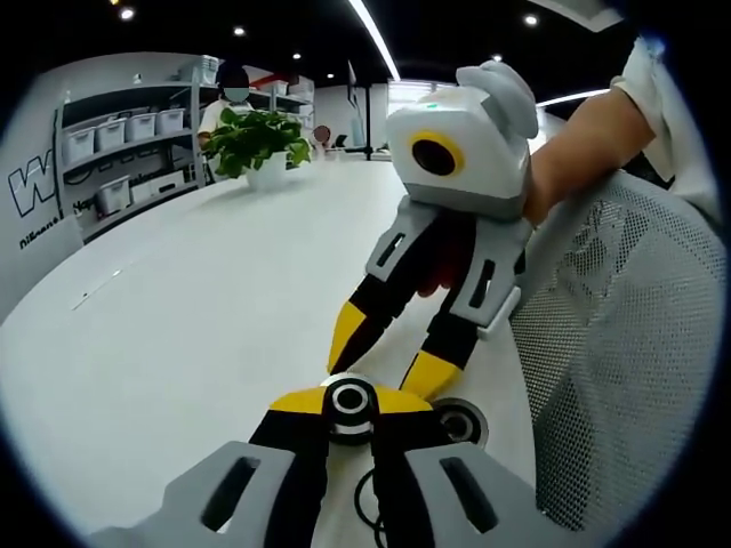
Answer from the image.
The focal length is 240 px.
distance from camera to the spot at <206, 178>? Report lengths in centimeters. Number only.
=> 198.0
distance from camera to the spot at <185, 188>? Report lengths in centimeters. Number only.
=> 179.7
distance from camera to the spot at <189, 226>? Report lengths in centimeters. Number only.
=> 44.5
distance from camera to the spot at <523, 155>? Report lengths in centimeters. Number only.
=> 9.2
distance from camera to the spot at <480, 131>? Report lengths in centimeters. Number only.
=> 7.8
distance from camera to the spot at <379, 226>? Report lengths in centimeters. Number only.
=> 40.3
